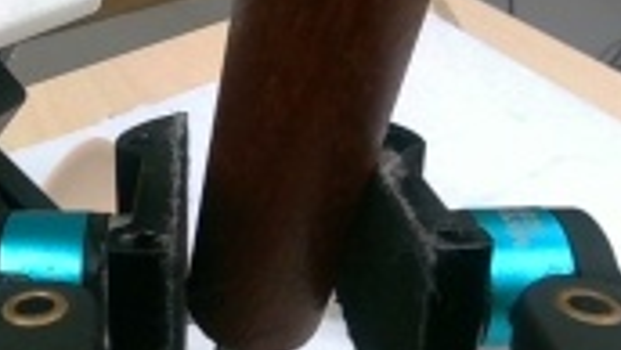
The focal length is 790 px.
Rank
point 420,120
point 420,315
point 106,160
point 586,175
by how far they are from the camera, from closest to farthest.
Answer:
1. point 420,315
2. point 106,160
3. point 586,175
4. point 420,120

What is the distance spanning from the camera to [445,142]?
49.2 cm

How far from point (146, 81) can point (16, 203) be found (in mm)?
413

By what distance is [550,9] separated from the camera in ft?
6.612

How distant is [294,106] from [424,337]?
2.7 centimetres

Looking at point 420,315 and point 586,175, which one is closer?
point 420,315

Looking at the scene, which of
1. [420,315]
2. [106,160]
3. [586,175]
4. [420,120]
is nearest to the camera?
[420,315]

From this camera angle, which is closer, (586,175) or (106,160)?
(106,160)

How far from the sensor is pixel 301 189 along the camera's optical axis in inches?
3.50

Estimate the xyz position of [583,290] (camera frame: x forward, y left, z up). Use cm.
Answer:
(7.6, -2.4, -1.0)

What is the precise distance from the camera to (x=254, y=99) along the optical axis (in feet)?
0.275

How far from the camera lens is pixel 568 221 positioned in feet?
0.294

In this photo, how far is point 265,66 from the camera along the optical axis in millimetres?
81

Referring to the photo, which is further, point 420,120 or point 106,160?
point 420,120

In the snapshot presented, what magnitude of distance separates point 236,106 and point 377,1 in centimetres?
1.9

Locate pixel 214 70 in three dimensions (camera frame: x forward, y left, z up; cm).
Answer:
(57.7, 7.2, 7.8)

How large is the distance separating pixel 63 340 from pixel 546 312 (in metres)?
0.042

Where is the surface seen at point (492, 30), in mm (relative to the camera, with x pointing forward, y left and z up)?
(629, -136, 111)

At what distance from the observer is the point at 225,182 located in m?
0.091

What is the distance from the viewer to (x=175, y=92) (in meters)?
0.553

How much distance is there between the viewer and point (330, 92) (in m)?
0.082

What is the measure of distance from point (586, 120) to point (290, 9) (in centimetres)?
46.5
